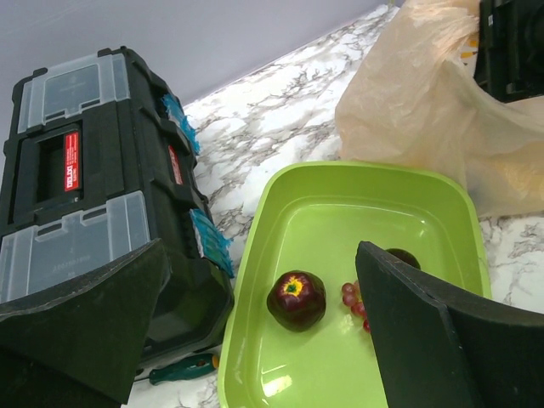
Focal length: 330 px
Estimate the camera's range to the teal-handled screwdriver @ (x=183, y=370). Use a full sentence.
The range from the camera to the teal-handled screwdriver @ (x=183, y=370) is 16.1 inches.
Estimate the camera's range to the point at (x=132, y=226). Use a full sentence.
The range from the camera to the point at (x=132, y=226) is 12.2 inches.
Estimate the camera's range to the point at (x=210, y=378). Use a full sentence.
The range from the camera to the point at (x=210, y=378) is 16.6 inches.
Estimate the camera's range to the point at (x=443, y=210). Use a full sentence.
The range from the camera to the point at (x=443, y=210) is 18.1 inches.
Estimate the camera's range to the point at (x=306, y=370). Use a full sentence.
The range from the camera to the point at (x=306, y=370) is 16.2 inches.
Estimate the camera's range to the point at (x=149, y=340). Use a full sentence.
The range from the camera to the point at (x=149, y=340) is 12.8 inches.
